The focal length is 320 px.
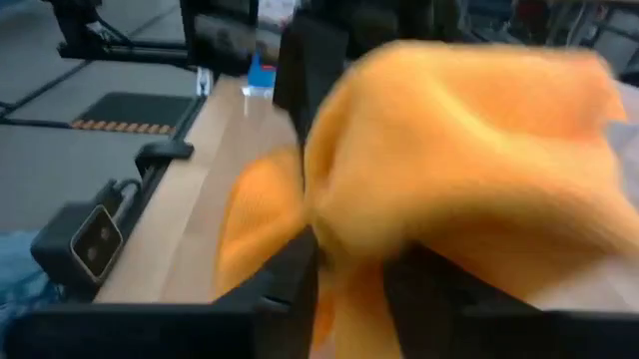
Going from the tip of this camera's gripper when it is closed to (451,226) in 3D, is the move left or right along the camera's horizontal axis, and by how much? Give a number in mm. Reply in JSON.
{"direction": "right", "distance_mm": 24}

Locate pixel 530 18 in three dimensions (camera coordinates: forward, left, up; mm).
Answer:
(3369, -2197, 1710)

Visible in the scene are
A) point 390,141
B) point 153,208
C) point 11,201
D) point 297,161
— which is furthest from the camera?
point 11,201

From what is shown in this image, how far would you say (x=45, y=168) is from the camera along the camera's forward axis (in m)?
1.531

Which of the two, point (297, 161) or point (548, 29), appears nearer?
point (297, 161)

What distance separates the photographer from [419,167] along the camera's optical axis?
85 millimetres

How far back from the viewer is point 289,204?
4.89 inches

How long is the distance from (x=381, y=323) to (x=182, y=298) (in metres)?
0.186

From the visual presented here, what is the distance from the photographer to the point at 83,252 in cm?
22.0

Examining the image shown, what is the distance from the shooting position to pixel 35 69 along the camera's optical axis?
7.786 ft

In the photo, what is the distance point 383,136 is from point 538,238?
4.9cm

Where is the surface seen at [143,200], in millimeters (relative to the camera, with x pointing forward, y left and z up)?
(312, 172, -19)

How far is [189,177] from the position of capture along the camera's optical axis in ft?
1.129

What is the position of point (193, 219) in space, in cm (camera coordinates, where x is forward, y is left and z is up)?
(29.9, 11.8, -3.6)

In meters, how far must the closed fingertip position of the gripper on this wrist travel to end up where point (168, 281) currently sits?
0.198

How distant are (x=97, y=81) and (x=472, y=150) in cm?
282.3

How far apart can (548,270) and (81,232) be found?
0.262 metres

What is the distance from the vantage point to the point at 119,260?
0.851ft

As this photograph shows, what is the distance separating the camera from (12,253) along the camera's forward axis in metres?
0.512

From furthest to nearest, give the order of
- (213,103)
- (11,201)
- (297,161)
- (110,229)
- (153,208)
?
(11,201) > (213,103) > (153,208) > (110,229) > (297,161)

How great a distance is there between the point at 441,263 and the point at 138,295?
0.782 ft

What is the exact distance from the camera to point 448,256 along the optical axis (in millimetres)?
91

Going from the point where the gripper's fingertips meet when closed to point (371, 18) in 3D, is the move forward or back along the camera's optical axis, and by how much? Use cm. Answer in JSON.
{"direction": "forward", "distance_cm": 5.4}

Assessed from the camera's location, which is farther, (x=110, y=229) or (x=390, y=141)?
(x=110, y=229)

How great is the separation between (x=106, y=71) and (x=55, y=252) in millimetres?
2784

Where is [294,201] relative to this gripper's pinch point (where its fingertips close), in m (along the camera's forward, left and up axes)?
(0.016, 0.021, 0.011)

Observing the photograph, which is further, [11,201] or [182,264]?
[11,201]
